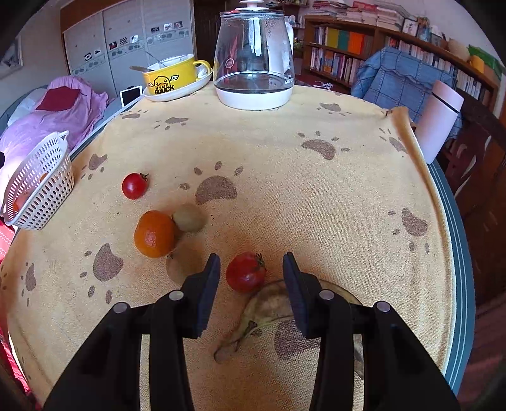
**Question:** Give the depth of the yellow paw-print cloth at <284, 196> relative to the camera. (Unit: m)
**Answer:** 0.193 meters

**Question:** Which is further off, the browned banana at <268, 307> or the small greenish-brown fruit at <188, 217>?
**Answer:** the small greenish-brown fruit

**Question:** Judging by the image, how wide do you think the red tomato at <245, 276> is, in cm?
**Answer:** 2.8 centimeters

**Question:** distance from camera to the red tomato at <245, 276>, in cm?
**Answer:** 12.7 centimeters

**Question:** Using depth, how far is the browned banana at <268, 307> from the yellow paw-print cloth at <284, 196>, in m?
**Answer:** 0.111 meters

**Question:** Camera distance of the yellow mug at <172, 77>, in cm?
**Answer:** 32.9 centimeters

